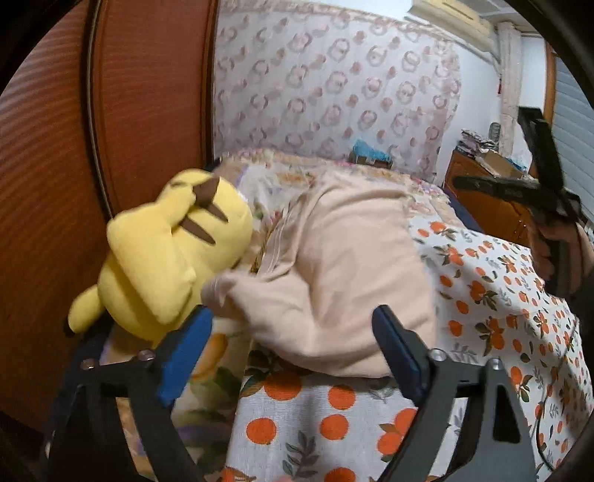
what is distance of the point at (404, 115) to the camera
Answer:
153.7cm.
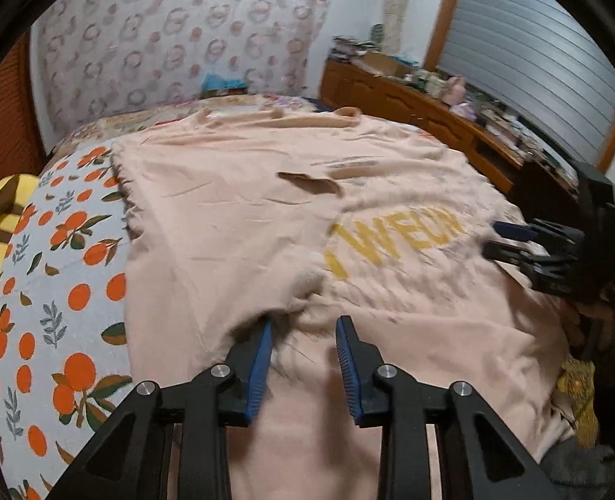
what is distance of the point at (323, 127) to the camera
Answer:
31.2cm.
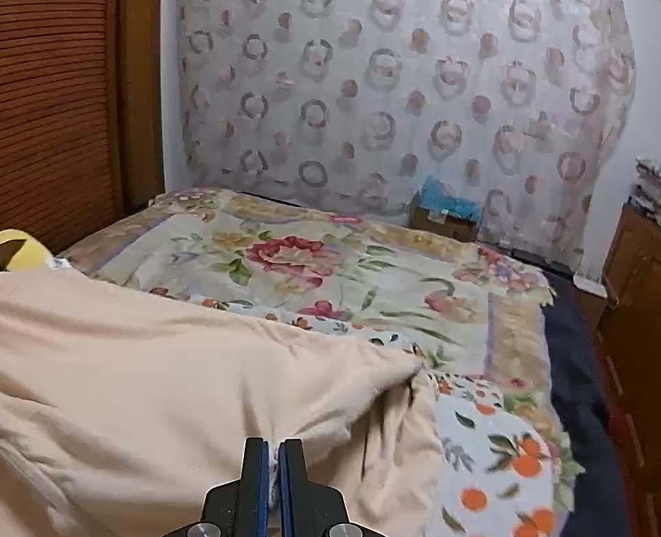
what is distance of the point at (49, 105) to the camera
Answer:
91.4cm.
